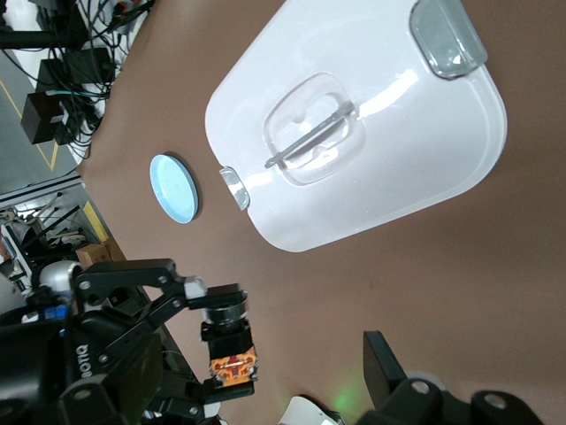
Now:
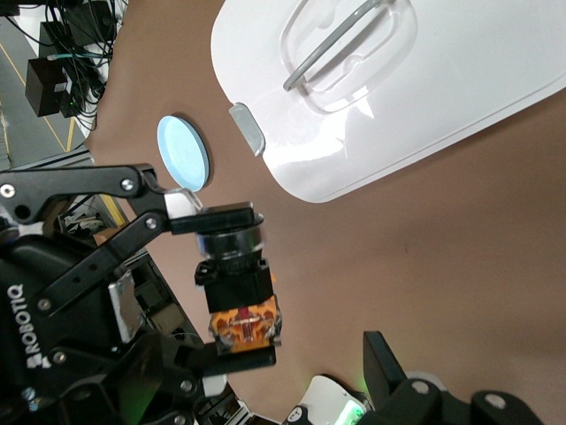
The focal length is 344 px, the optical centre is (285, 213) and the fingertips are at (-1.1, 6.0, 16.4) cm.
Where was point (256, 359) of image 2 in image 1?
[241, 391]
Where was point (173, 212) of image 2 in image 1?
[189, 294]
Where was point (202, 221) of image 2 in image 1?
[208, 301]
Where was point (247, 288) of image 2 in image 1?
[235, 343]
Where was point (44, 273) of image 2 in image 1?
[103, 336]
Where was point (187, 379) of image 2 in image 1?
[194, 406]
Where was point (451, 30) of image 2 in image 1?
[389, 141]
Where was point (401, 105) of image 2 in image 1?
[356, 187]
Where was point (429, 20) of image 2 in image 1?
[373, 132]
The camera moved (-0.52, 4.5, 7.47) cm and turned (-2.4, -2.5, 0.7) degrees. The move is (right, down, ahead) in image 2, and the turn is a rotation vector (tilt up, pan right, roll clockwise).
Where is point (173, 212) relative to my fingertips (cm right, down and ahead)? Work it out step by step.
Match in image 1: (189, 294)
Lens distortion: small
Without the rotation = (189, 294) rotated by (2.4, 2.5, -0.7) degrees = (207, 279)
Parallax in y = 279 − 212 = 67 px
Pixels from centre = 279 − 213 = 66 px
Depth = (focal length × move down − pixels from centre × move ahead) ÷ parallax = (344 × 4.5 − 66 × 7.47) ÷ 67 = (1548 − 493.02) ÷ 67 = 1054.98 ÷ 67 = 15.7 cm
Right of the camera = (x − centre x) × depth ÷ focal length = (173 − 285) × 15.7 ÷ 344 = -5.1 cm
Down from the camera = (y − centre y) × depth ÷ focal length = (212 − 213) × 15.7 ÷ 344 = 0.0 cm
From the fingertips = (right, down, depth) − fingertips = (-5.1, 0.0, 15.7) − (-1.1, 6.0, 16.4) = (-4.0, -6.0, -0.7) cm
Is that point where the fingertips would close? no
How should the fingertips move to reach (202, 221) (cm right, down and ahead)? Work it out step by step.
Match in image 1: (208, 301)
Lens distortion: small
Without the rotation = (208, 301) rotated by (2.4, 2.5, -0.7) degrees = (225, 286)
Parallax in y = 286 − 221 = 65 px
Pixels from centre = 286 − 213 = 73 px
Depth = (focal length × move down − pixels from centre × move ahead) ÷ parallax = (344 × 4.5 − 73 × 7.47) ÷ 65 = (1548 − 545.31) ÷ 65 = 1002.69 ÷ 65 = 15.4 cm
Right of the camera = (x − centre x) × depth ÷ focal length = (202 − 285) × 15.4 ÷ 344 = -3.7 cm
Down from the camera = (y − centre y) × depth ÷ focal length = (221 − 213) × 15.4 ÷ 344 = 0.4 cm
From the fingertips = (right, down, depth) − fingertips = (-3.7, 0.4, 15.4) − (-1.1, 6.0, 16.4) = (-2.6, -5.6, -1.0) cm
Is that point where the fingertips would close? no
